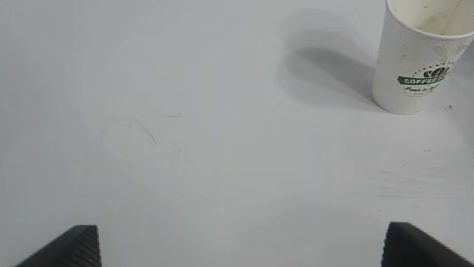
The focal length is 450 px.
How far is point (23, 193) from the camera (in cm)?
41.7
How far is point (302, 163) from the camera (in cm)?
44.0
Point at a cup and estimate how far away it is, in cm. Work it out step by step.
Location: (426, 43)
Endpoints: (384, 15), (452, 68)
Span in pixels = √((452 − 384)² + (68 − 15)²) = 86 px
Physical span ≈ 7.9 cm
Distance = focal length × physical span ÷ span in pixels = 450 × 7.9 ÷ 86 = 41.3 cm
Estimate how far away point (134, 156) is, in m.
0.442
